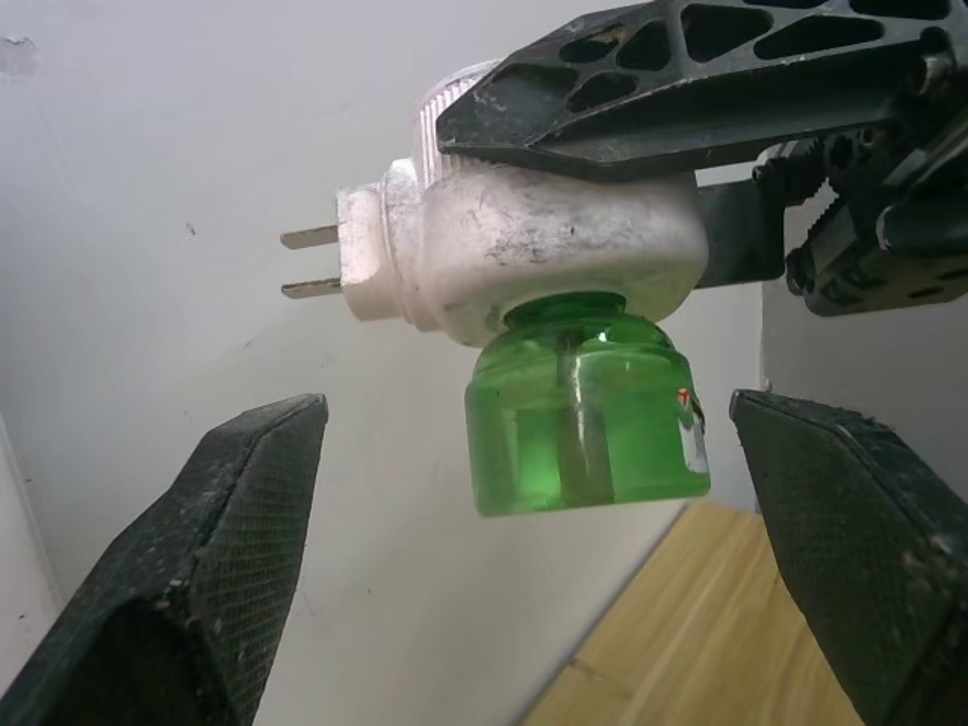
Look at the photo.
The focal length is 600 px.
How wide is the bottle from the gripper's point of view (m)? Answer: 0.040
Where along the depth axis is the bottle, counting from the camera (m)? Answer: 0.098
